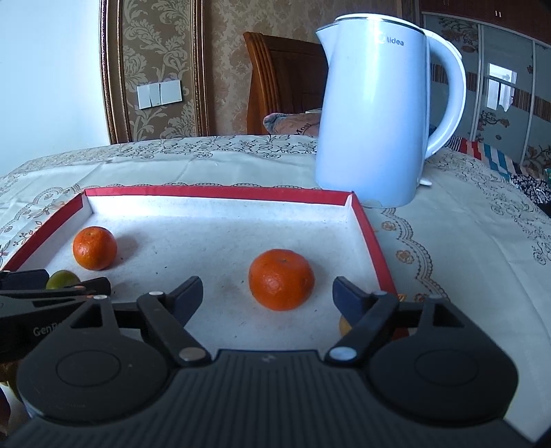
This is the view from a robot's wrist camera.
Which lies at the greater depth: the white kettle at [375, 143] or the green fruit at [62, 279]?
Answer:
white kettle
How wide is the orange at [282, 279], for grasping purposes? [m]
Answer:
0.042
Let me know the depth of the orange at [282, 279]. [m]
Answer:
0.150
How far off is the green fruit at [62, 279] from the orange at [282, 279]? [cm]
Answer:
16.4
